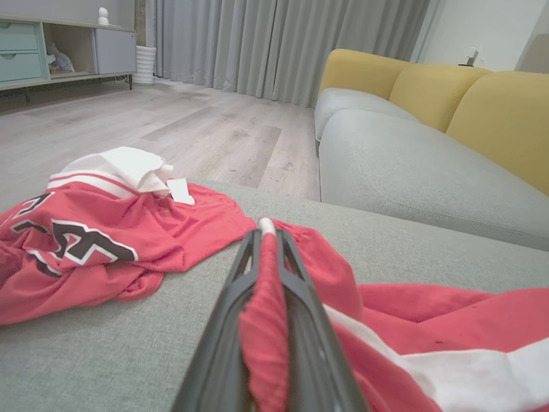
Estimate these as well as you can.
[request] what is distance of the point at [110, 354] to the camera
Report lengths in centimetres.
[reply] 16.3
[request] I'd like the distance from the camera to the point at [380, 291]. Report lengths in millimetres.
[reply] 196
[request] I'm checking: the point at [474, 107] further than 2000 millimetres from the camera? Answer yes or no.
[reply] no
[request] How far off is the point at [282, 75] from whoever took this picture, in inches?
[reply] 134.9
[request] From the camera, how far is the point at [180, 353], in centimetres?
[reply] 16.8
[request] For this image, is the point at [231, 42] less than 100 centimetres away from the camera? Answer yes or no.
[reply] no
